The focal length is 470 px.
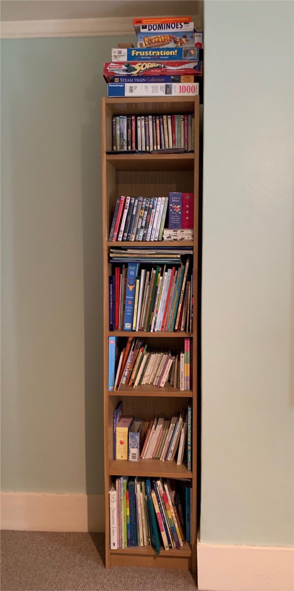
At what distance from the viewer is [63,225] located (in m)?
2.33

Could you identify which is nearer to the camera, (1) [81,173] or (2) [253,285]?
(2) [253,285]

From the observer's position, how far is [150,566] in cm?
208

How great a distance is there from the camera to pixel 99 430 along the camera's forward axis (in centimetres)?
238

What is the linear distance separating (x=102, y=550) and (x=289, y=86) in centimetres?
218

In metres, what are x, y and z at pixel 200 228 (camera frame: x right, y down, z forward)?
(0.25, -0.31, 2.15)

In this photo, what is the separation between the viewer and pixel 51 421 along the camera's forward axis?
2402 mm

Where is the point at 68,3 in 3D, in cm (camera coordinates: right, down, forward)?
(-35, -131, 208)

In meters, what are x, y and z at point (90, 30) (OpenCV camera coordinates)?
(-0.27, -1.27, 2.23)

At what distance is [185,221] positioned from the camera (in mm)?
1967

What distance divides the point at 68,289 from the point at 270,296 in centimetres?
102

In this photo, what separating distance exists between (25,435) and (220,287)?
132 centimetres

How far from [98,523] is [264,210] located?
5.69 ft

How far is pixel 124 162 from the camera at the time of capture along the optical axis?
2.01 m

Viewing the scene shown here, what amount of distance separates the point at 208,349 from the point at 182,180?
33.1 inches

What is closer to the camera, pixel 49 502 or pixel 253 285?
pixel 253 285

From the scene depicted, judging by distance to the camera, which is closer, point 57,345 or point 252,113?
point 252,113

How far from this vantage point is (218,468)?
1908 millimetres

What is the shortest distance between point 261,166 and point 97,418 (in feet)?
4.73

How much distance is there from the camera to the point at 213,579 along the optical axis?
1934mm

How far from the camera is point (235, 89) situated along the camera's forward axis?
1.80 meters
